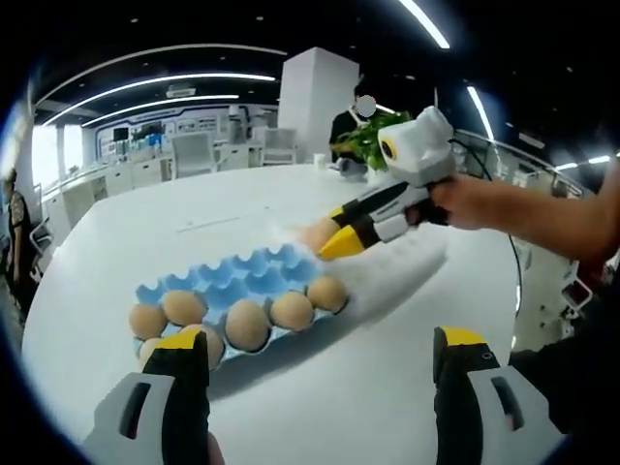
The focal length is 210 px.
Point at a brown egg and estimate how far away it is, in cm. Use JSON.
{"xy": [292, 312], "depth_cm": 17.6}
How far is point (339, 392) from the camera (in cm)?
14.9
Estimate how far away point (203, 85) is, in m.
4.078
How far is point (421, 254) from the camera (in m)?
0.325
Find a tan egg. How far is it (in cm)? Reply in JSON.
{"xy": [246, 328], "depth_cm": 15.5}
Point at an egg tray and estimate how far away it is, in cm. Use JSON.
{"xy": [259, 278], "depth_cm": 24.1}
